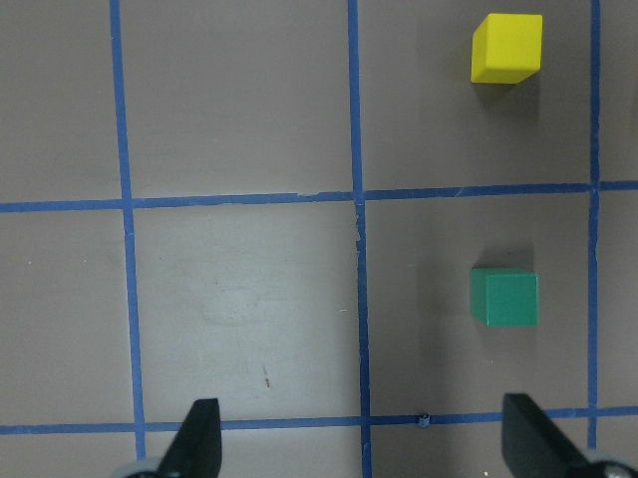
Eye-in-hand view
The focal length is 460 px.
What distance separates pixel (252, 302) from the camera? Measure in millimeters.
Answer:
About 482 millimeters
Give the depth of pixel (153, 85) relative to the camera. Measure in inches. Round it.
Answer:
About 18 inches
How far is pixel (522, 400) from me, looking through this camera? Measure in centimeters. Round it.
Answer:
About 14 centimeters
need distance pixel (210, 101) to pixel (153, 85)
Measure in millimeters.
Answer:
About 61 millimeters
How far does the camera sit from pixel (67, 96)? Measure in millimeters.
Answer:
About 469 millimeters
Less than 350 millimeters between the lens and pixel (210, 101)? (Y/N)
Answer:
N
